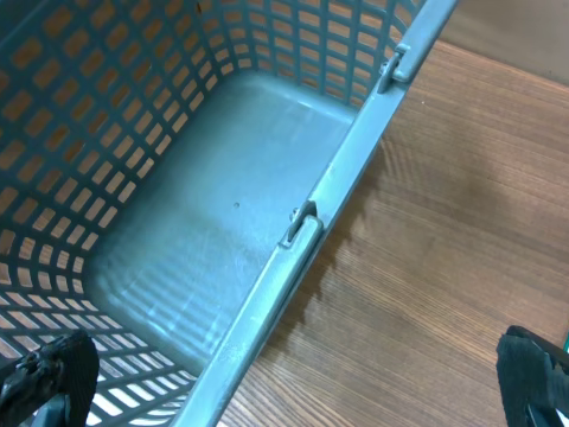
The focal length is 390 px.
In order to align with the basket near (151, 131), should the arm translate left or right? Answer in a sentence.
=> From the hand's current position, the basket near (151, 131) is to the left.
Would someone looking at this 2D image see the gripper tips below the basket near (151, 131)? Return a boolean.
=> True.
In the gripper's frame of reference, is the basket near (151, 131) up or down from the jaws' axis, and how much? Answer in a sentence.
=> The up/down offset of the basket near (151, 131) from the tool axis, in the gripper frame, is 38 mm down.
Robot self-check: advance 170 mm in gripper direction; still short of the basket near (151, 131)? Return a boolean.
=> true
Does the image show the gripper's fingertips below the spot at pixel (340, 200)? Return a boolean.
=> True.
